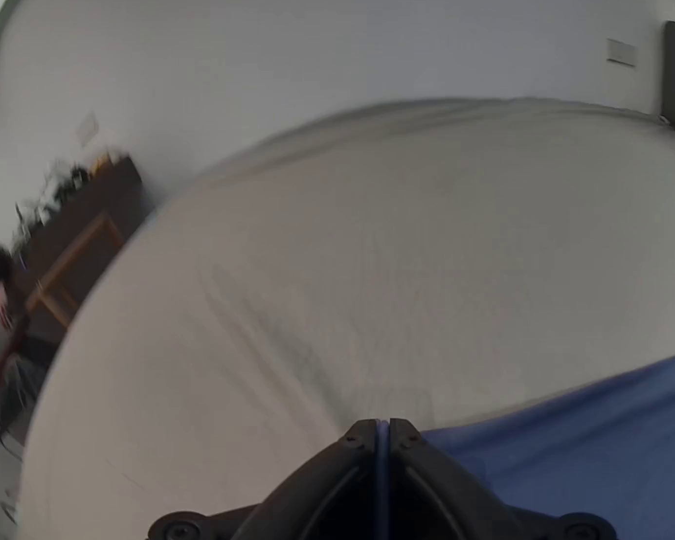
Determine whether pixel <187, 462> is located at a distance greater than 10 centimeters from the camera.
Yes
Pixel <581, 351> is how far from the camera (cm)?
That's 13.1 centimeters.
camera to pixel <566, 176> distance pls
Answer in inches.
It's roughly 11.3 inches from the lens.
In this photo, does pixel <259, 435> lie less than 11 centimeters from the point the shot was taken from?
No
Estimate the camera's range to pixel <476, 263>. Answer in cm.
Maybe 22.1 centimeters.
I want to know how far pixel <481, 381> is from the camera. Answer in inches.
It's roughly 5.8 inches from the lens.
